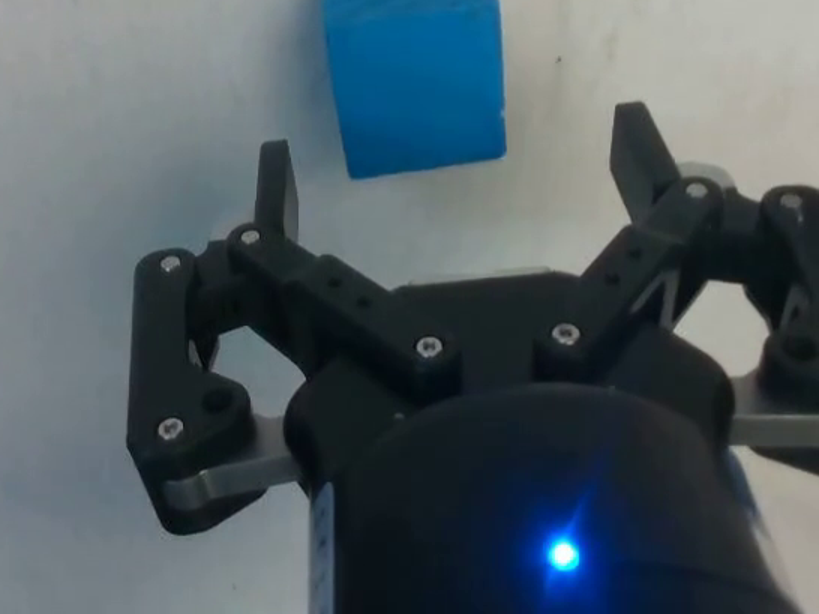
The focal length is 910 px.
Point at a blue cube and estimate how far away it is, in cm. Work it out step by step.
Pixel: (411, 59)
Endpoints: (331, 74), (501, 48)
Size in pixels = sqrt((501 - 331)^2 + (74 - 48)^2) = 172 px
Physical size: about 4.8 cm
Distance from the camera = focal length * physical size / size in pixels = 910 * 4.8 / 172 = 25.4 cm
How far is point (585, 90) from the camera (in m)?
0.315
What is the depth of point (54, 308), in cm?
36.9
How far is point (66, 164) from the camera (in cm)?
33.0
